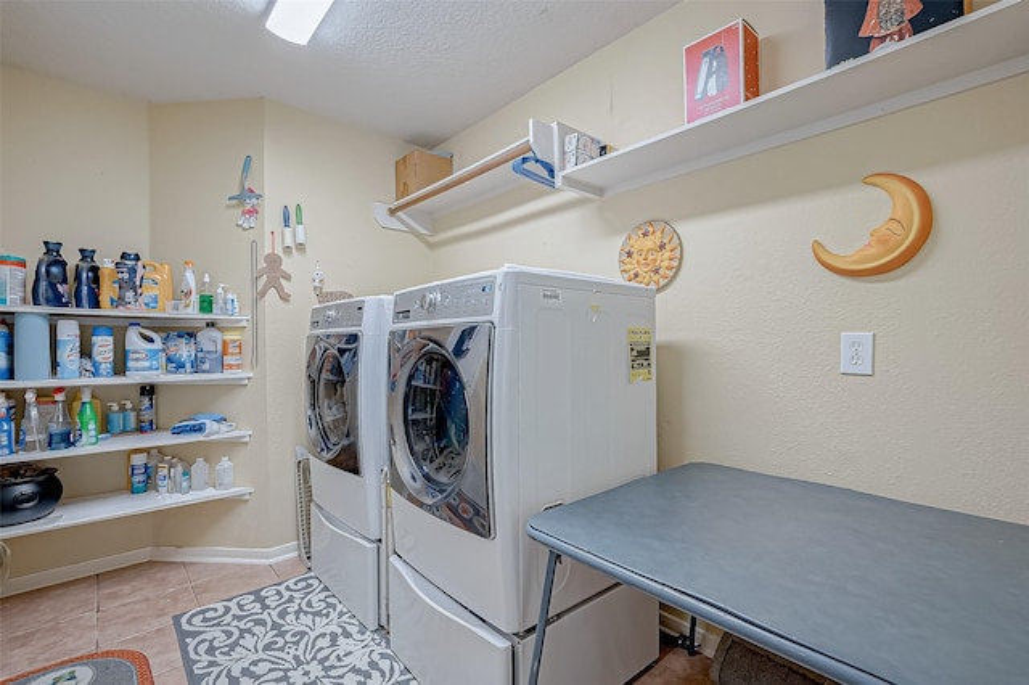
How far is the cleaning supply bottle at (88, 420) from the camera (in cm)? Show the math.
Edges: (88, 387), (88, 445)
Physical size ~ 27.3 cm
Apparent size = 445 - 387 = 58 px
Focal length ~ 460 px
Depth = focal length * physical size / apparent size = 460 * 27.3 / 58 = 216.5 cm
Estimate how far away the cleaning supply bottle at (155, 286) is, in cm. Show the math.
Edges: (157, 262), (157, 311)
Physical size ~ 25.3 cm
Apparent size = 311 - 262 = 49 px
Depth = focal length * physical size / apparent size = 460 * 25.3 / 49 = 237.5 cm
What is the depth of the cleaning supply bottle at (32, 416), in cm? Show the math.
Edges: (32, 388), (32, 452)
Physical size ~ 28.2 cm
Apparent size = 452 - 388 = 64 px
Depth = focal length * physical size / apparent size = 460 * 28.2 / 64 = 202.7 cm
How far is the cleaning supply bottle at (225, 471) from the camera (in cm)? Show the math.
Edges: (224, 456), (224, 490)
Physical size ~ 18.5 cm
Apparent size = 490 - 456 = 34 px
Depth = focal length * physical size / apparent size = 460 * 18.5 / 34 = 250.3 cm
